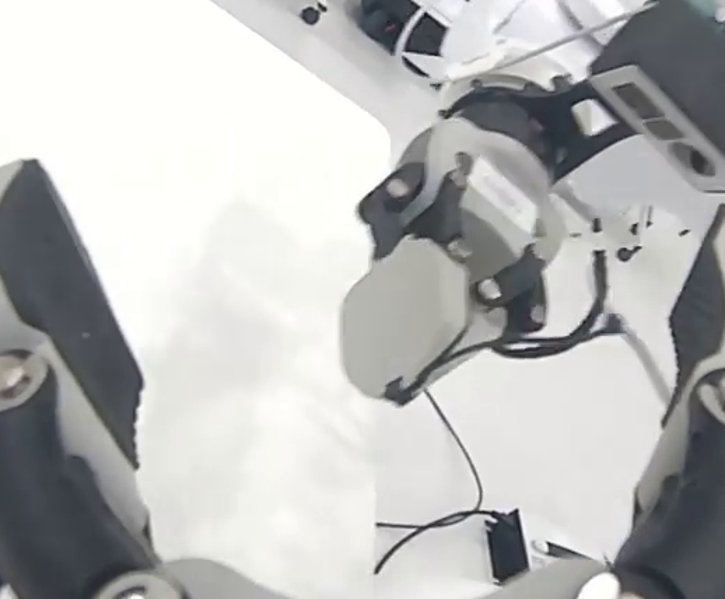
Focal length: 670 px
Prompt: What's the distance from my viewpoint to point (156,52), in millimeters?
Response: 546 mm.

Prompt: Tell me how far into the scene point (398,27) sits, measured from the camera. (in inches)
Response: 99.7 in.

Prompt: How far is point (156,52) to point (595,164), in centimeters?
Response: 40.3 cm.

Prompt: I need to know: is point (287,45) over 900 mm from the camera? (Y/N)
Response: Y.

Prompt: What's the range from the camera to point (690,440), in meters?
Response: 0.083 m.

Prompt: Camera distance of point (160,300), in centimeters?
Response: 40.4 cm.

